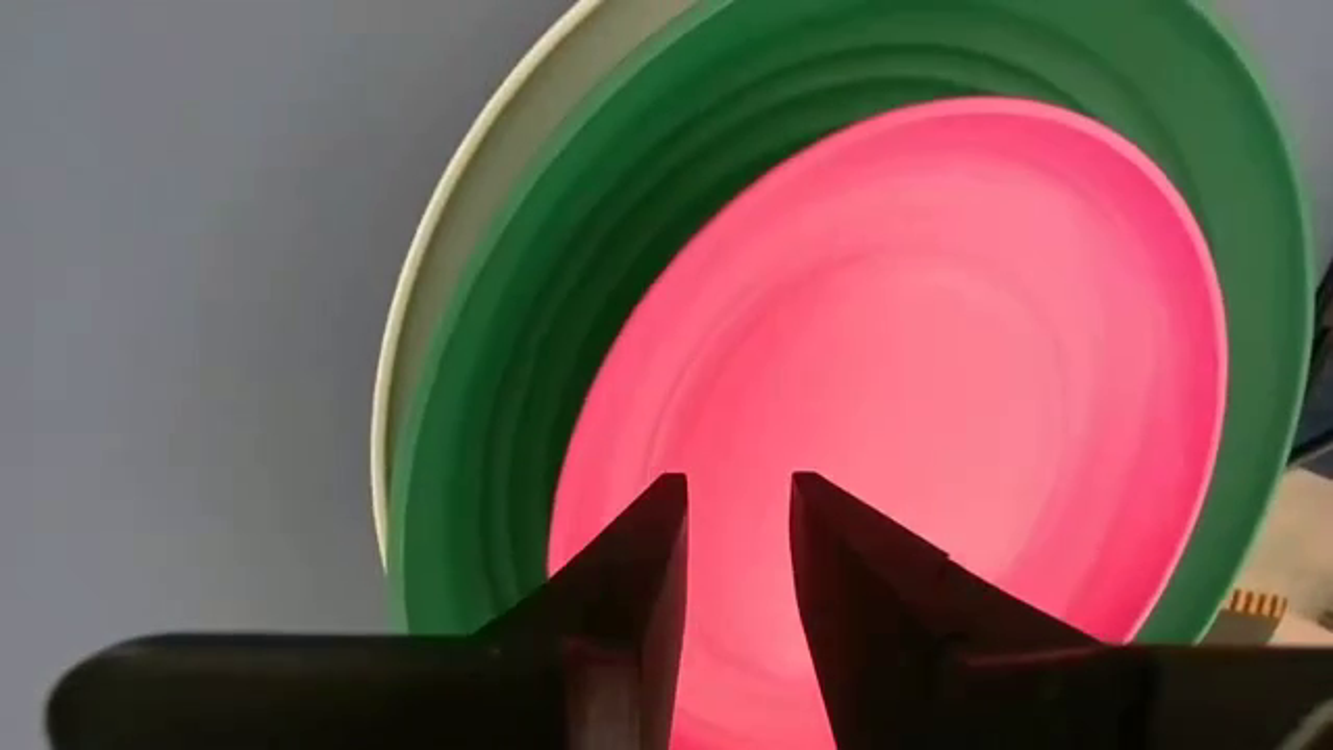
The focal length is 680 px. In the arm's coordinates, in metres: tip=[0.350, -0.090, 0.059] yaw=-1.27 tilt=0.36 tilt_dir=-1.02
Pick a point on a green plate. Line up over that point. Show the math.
Green plate: at (742, 117)
Spot straight below the gripper: (661, 431)
Error right in the image: about 0.017 m
Error up in the image: about 0.063 m
Image right, in the arm's axes = (cos(yaw), sin(yaw)) = (cos(-1.27), sin(-1.27)) = (0.296, -0.955)
Image up, in the arm's axes = (-sin(yaw), cos(yaw)) = (0.955, 0.296)
Move = error right * image right + error up * image up = 0.017 * (0.296, -0.955) + 0.063 * (0.955, 0.296) = (0.065, 0.002) m
Target = tip + move = (0.350, -0.090) + (0.065, 0.002) = (0.415, -0.088) m
Length of the move = sqrt(0.065^2 + 0.002^2) = 0.065 m
Already lined up (within 0.02 m)? 0.065 >= 0.02, so no
